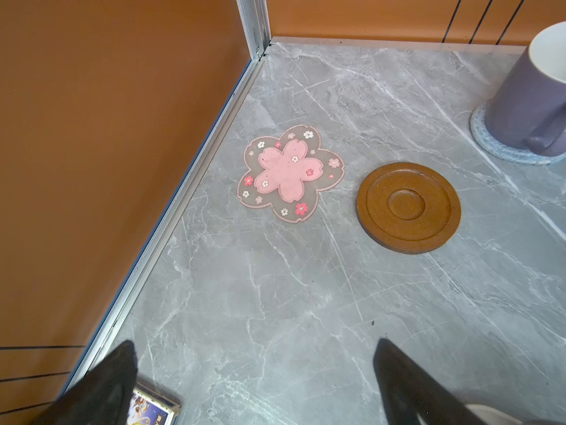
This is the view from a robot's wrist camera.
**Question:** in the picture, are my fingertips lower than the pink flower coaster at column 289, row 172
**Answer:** yes

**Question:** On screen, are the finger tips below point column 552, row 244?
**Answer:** yes

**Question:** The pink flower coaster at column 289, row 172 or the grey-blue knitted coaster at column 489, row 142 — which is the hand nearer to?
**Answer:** pink flower coaster

